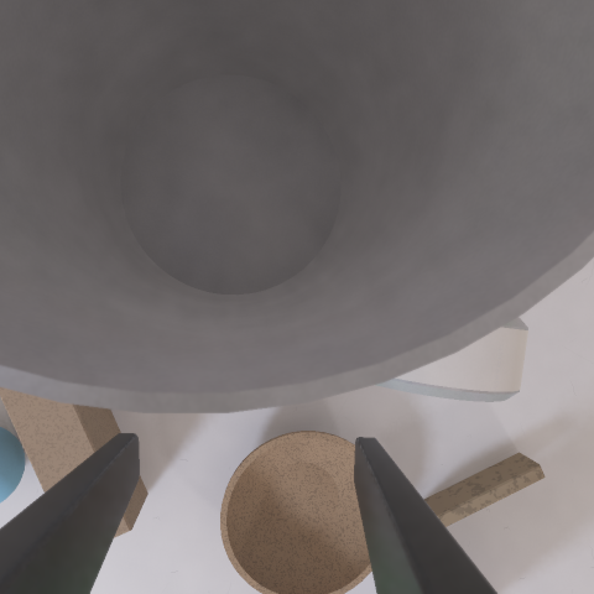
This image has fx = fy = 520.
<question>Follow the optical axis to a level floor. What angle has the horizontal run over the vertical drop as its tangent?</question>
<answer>6°</answer>
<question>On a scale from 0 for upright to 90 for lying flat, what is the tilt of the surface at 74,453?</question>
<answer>90°</answer>
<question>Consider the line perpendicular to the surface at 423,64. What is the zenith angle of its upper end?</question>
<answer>88°</answer>
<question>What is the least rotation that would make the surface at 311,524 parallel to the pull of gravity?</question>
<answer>90°</answer>
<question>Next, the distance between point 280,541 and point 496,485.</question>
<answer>12 cm</answer>
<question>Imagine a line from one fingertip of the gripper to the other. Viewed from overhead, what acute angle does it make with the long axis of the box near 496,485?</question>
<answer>25°</answer>
